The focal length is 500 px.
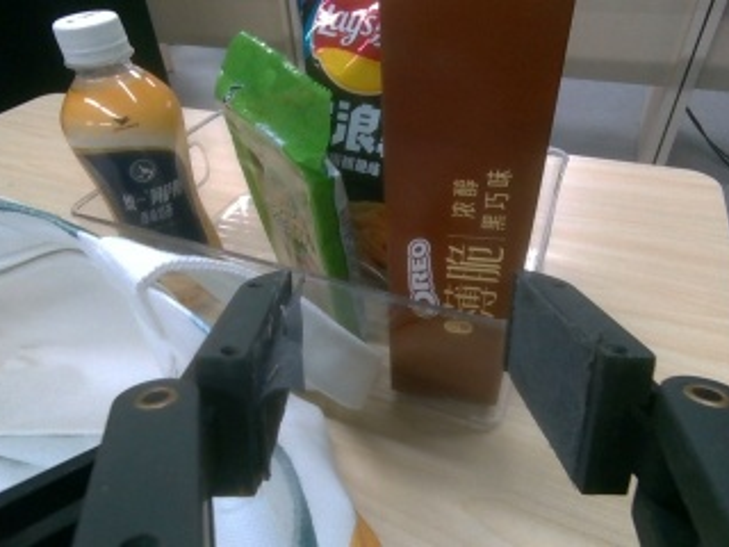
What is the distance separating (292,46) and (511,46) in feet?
5.617

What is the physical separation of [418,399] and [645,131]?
5.719 feet

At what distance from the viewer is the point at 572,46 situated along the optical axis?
4.530 ft

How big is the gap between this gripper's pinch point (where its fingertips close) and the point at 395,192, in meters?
0.077

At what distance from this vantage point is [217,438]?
2.85 inches

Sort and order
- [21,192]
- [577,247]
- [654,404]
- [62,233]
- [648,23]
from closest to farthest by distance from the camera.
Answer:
[654,404] < [62,233] < [577,247] < [21,192] < [648,23]

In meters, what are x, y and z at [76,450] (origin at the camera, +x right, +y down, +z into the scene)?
(-0.135, 0.083, 0.229)

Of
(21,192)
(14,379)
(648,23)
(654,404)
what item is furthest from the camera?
(648,23)

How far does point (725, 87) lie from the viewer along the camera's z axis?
4.230ft

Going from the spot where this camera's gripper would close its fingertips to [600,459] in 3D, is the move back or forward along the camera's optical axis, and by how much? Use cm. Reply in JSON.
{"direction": "back", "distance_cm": 3.8}

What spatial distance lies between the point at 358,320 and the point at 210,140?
0.219 metres

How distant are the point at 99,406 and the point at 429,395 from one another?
0.549 ft

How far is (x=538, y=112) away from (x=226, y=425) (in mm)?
128

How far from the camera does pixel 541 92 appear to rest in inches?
5.75

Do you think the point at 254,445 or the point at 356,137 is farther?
the point at 356,137

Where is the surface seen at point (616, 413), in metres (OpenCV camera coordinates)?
(0.036, 0.020, 0.071)

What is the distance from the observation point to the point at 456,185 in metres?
0.172

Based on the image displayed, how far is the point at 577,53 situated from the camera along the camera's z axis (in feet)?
4.538

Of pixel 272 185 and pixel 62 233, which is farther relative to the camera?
pixel 272 185

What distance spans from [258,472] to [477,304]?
0.145m

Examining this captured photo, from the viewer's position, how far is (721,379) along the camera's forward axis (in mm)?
262

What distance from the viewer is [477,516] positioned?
0.707 feet

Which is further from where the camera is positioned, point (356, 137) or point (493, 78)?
point (356, 137)

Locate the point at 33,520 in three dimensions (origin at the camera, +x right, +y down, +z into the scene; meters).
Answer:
(-0.041, 0.031, 0.060)

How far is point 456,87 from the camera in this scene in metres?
0.150

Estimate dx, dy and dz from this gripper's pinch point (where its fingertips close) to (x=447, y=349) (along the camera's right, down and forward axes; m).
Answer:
(0.031, 0.028, 0.114)

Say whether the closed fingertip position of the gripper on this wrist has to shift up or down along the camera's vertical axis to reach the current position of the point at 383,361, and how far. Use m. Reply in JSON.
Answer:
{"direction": "down", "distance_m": 0.038}
